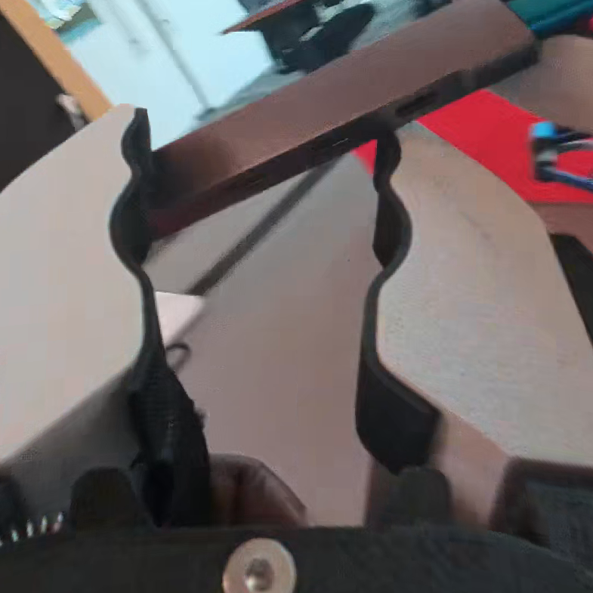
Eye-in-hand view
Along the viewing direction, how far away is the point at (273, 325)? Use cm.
51.4
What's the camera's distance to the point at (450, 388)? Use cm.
7.7
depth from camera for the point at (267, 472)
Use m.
0.065
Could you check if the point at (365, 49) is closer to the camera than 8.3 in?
yes
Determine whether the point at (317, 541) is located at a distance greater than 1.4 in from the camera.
yes
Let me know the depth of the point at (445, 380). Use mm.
78
